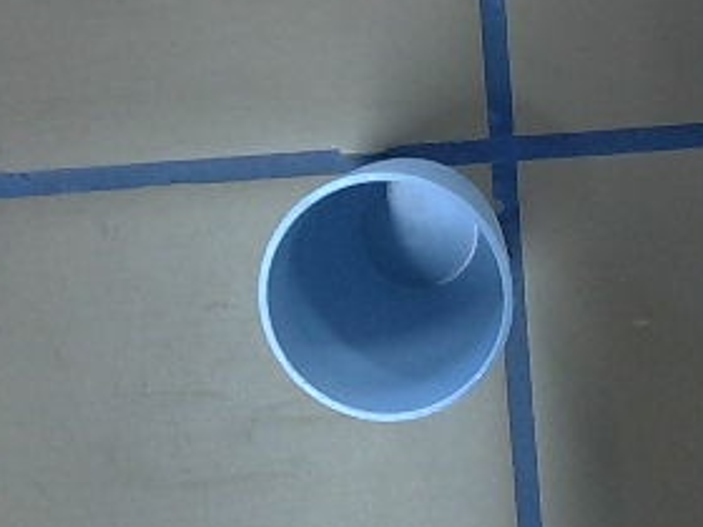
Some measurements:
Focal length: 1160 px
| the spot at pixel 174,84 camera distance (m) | 0.42 |
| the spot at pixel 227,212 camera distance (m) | 0.44 |
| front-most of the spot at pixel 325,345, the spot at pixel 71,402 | spot at pixel 325,345 |
